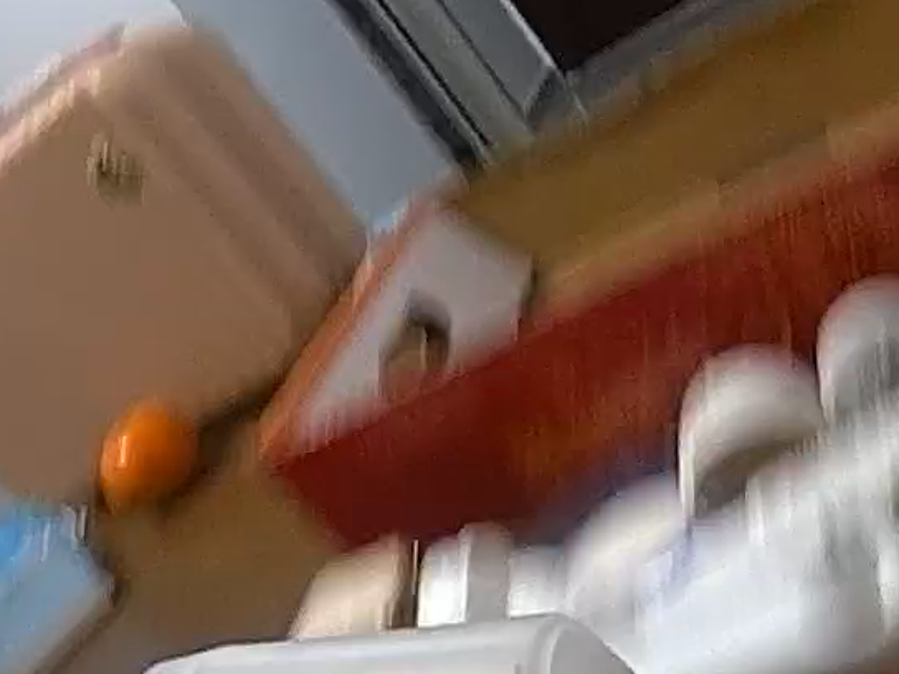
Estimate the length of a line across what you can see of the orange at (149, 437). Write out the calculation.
Actual size: about 6.3 cm
Endpoints: (149, 400), (149, 504)
Size in the image = 504 - 400 = 104 px
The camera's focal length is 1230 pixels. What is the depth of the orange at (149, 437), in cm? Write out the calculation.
Distance from the camera = focal length * actual size / size in the image = 1230 * 6.3 / 104 = 74.5 cm
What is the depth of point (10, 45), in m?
2.883
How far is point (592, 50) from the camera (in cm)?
478.7
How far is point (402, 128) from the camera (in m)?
3.581
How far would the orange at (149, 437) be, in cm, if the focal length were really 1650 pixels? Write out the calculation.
Distance from the camera = focal length * actual size / size in the image = 1650 * 6.3 / 104 = 100.0 cm
